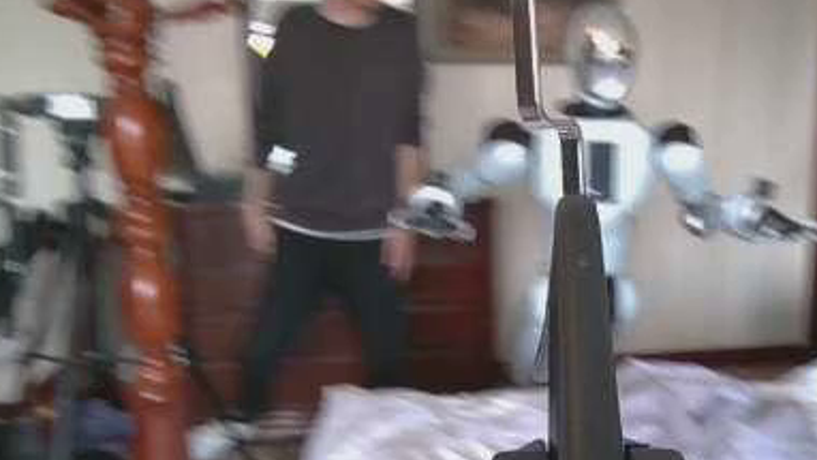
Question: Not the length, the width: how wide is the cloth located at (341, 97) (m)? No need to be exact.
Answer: The estimated width of the cloth located at (341, 97) is 0.44 meters.

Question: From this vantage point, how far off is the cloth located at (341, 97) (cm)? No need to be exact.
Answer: The cloth located at (341, 97) appears at a camera distance of 224 centimeters.

